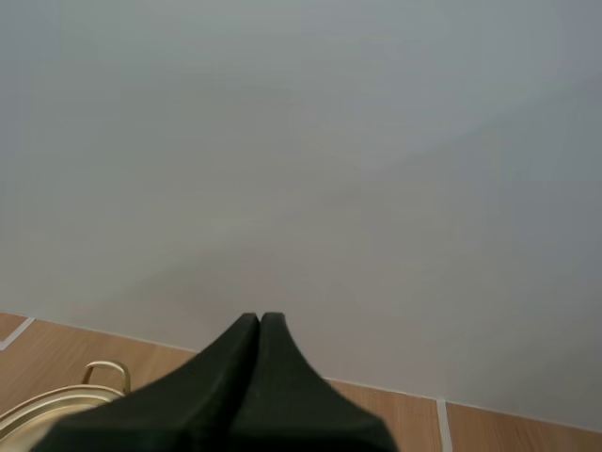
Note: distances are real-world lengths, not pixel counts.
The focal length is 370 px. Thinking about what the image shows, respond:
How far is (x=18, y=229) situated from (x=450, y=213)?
0.497 meters

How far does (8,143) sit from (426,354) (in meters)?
0.519

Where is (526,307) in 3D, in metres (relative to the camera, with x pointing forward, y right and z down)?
(0.373, 0.230, 0.080)

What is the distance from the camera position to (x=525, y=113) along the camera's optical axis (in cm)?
26.7

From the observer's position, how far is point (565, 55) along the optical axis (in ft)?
0.794

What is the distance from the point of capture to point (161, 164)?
351 millimetres

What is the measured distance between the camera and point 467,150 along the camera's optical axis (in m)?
0.290

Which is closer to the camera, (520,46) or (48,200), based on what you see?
(520,46)

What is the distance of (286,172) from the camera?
33.3cm

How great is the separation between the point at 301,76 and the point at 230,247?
19.7cm

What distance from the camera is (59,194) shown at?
39.8 centimetres

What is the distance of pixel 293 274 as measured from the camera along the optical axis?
406 mm

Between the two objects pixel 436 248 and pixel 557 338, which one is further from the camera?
pixel 557 338

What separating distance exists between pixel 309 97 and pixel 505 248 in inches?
8.86

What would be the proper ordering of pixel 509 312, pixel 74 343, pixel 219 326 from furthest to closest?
1. pixel 74 343
2. pixel 219 326
3. pixel 509 312

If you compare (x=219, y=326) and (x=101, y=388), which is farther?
(x=219, y=326)

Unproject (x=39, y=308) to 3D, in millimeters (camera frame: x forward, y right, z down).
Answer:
(537, -393, 117)

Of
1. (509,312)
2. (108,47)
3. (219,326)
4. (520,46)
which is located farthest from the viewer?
(219,326)

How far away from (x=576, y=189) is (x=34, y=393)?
63.3 cm

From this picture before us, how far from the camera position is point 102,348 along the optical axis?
1.707 ft

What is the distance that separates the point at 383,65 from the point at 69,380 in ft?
1.741

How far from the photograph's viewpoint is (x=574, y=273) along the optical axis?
33.9 centimetres

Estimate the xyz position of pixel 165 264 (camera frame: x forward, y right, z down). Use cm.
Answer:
(43.4, -16.5, 4.1)
